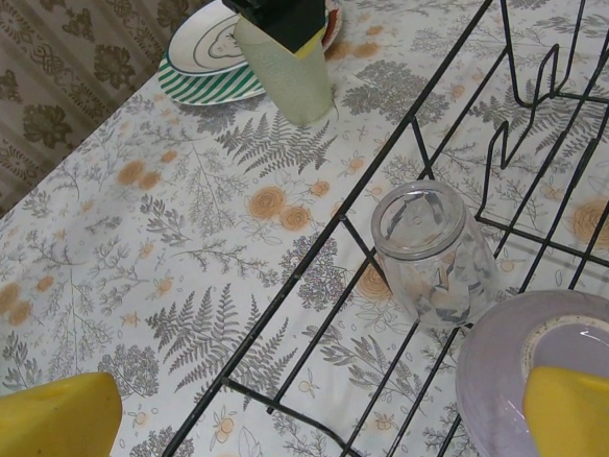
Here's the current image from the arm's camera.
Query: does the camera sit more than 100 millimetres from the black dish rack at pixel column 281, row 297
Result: yes
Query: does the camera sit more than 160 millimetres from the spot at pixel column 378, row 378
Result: yes
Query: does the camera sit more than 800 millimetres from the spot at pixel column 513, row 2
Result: no
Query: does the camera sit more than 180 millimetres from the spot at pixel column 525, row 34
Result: yes
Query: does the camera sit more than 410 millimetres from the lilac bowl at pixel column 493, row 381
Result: no
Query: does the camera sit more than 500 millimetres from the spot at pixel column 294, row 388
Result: no
